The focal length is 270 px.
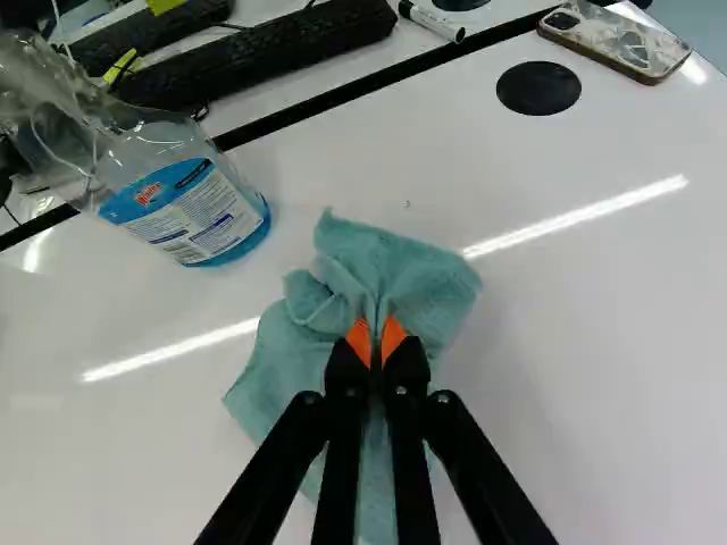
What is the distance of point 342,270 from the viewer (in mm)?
170

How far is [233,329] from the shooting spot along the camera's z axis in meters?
0.270

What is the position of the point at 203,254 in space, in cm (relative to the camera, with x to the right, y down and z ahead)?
(-17.1, -2.8, 27.1)

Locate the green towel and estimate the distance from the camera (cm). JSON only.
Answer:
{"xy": [398, 273], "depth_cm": 16.9}

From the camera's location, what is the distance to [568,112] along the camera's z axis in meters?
0.292

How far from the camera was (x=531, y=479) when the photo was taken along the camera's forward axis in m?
0.189

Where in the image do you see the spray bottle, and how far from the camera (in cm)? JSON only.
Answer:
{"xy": [210, 223], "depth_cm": 24.6}

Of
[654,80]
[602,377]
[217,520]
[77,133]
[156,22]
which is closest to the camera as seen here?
[217,520]

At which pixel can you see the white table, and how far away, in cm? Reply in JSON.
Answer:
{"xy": [591, 352], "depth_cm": 21.1}

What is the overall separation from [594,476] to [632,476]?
0.081 ft

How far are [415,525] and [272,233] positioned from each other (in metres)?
0.288

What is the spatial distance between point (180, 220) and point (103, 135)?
0.237ft

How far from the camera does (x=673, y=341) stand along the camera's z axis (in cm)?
20.3

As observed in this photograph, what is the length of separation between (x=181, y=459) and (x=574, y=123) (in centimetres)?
50.9

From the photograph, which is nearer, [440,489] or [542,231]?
[440,489]

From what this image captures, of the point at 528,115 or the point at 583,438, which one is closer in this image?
the point at 583,438

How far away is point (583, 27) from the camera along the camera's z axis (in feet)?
1.037

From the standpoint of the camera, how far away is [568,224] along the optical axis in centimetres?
25.0

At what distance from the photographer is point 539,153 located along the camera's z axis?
11.07 inches

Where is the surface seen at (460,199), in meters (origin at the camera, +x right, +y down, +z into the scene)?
(0.090, -0.087, 0.279)
